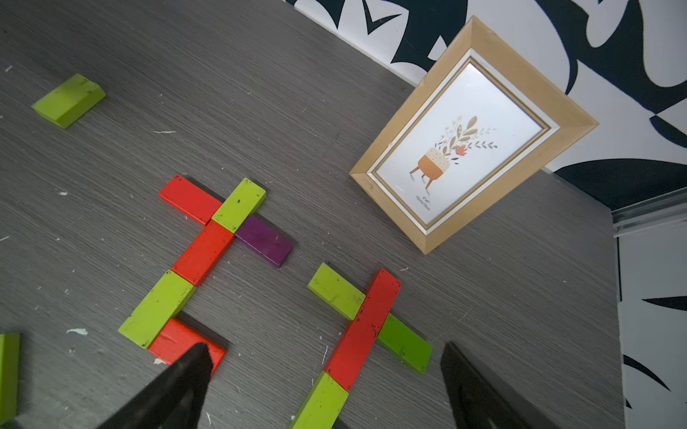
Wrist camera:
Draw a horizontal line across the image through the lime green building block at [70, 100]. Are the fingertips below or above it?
below
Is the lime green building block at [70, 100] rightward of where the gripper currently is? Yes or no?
no
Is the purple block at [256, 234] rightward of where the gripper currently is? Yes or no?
no
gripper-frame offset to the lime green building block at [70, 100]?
30.8 centimeters left, 7.6 centimeters up, 24.4 centimeters forward
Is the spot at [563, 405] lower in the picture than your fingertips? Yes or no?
yes
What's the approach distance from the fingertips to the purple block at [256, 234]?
16.4 centimeters
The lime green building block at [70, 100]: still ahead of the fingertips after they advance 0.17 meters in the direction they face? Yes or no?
yes
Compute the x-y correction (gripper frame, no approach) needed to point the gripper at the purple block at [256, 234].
8.3 centimeters left, 4.6 centimeters down
